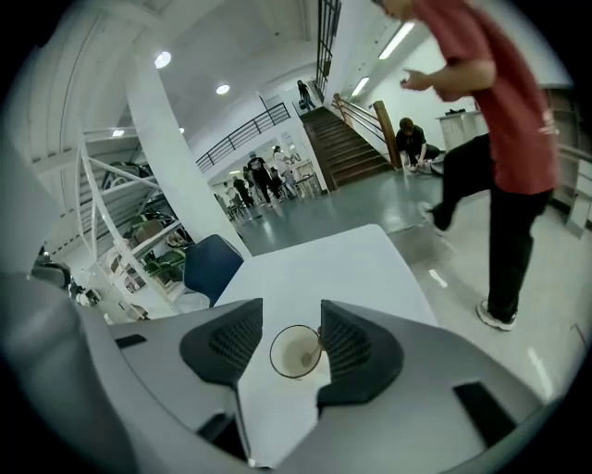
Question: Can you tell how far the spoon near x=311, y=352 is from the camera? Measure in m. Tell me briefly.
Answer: The camera is 0.16 metres from the spoon near x=311, y=352.

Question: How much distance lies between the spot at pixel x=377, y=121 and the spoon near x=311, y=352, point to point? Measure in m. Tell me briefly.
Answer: roughly 3.46 metres

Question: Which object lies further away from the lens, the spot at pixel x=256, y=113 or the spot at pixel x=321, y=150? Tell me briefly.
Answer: The spot at pixel x=256, y=113.

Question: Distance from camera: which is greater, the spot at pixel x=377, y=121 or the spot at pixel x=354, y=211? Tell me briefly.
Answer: That's the spot at pixel x=377, y=121.

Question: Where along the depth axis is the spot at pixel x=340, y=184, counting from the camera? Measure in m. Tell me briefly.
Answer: Depth: 2.69 metres.

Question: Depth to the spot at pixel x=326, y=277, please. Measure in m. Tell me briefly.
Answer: Its depth is about 0.38 metres.

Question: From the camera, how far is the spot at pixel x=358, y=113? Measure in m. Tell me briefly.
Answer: I'd estimate 2.63 metres.

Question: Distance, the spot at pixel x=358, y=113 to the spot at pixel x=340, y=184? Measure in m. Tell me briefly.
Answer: Around 2.04 metres.

